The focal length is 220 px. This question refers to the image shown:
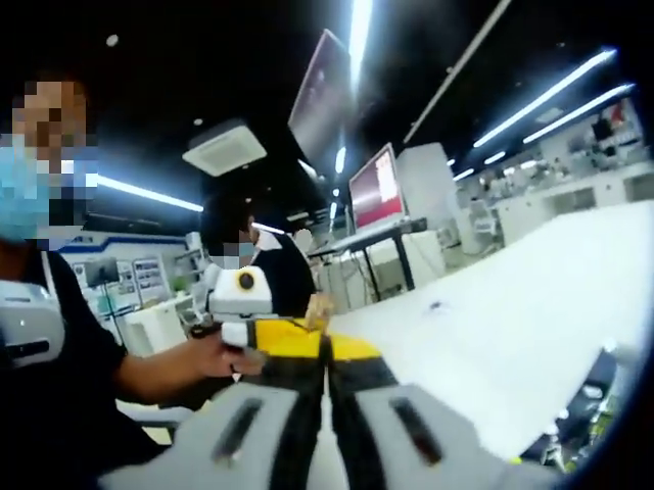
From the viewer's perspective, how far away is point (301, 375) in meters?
0.069

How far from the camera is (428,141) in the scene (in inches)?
171.84

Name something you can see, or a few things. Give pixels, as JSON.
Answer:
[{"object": "sachet", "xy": [320, 307]}, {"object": "stand", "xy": [381, 234]}]

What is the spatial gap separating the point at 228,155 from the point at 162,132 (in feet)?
3.551

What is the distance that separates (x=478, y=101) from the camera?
2.602 m

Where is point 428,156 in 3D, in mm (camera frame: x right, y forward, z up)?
(2422, 4370, 2010)

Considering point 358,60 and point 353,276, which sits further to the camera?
point 353,276

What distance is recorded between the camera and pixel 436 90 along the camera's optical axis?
238.0cm

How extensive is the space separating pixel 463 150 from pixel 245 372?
641.3cm

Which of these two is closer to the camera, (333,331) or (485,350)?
(485,350)

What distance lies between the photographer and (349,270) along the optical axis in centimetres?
185.8

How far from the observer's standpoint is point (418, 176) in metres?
4.412

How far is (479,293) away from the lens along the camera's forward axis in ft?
1.087

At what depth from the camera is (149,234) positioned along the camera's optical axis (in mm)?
4185

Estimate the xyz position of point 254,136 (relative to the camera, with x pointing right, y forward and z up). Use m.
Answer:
(-0.936, 2.473, 1.390)

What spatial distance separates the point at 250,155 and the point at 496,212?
377.4cm

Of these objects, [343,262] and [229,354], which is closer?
[229,354]

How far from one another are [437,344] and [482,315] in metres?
0.094
